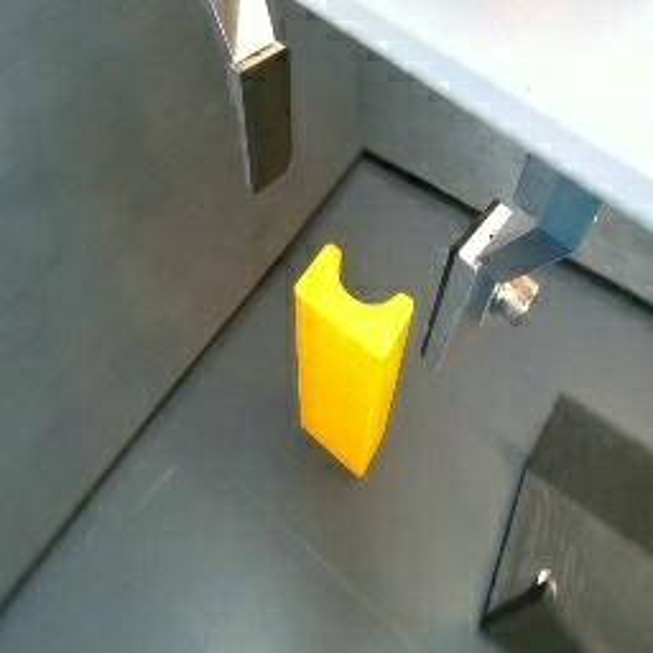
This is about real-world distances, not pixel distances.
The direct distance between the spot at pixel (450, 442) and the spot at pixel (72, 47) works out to 28.9 centimetres.
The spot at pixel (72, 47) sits 23.0 centimetres from the camera.
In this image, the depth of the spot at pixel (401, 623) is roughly 20.9 centimetres.
